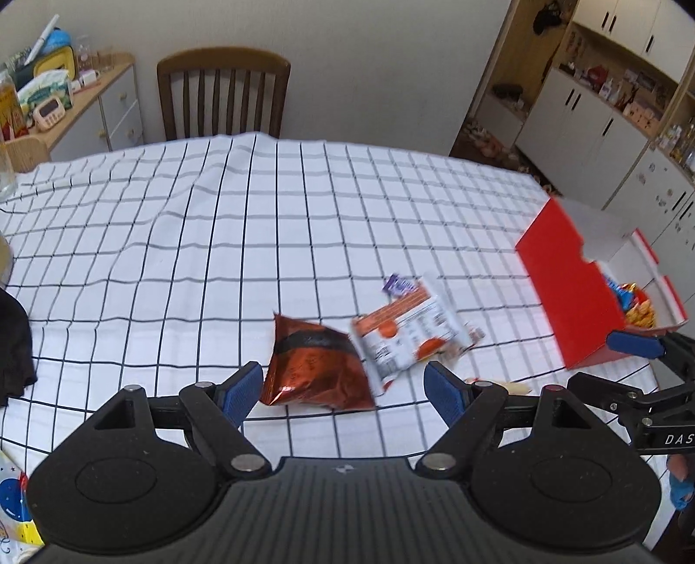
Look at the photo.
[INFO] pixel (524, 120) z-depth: 2012mm.
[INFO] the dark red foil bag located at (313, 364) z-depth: 214mm.
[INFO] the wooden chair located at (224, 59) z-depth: 741mm.
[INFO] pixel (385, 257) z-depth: 363mm.
